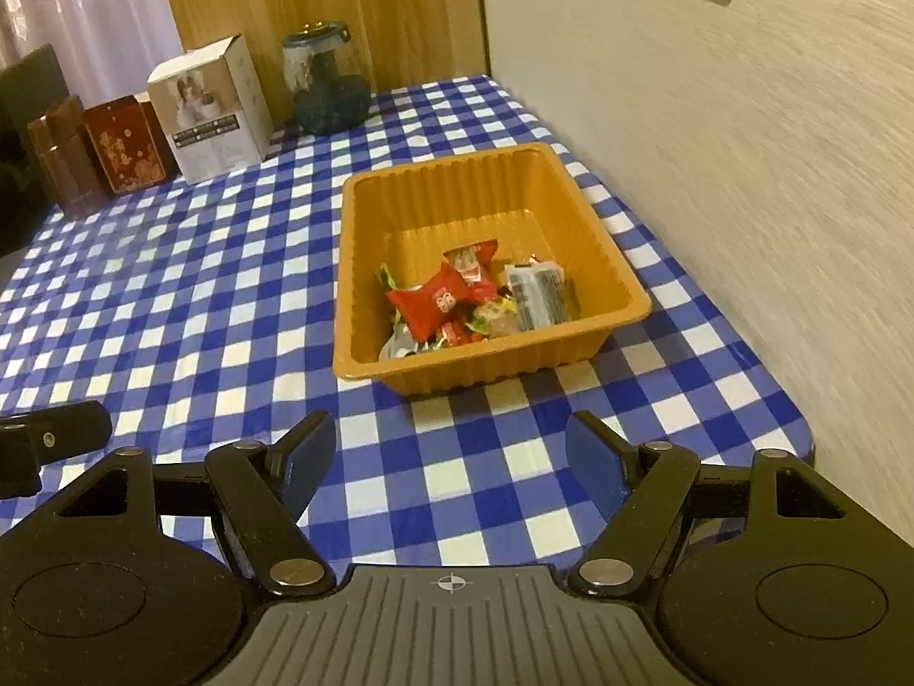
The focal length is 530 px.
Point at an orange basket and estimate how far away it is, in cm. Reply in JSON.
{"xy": [403, 214], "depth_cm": 55.3}
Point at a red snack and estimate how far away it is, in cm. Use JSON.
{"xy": [426, 306], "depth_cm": 42.0}
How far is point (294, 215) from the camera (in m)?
0.628
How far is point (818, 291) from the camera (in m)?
0.292
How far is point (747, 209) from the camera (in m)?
0.351
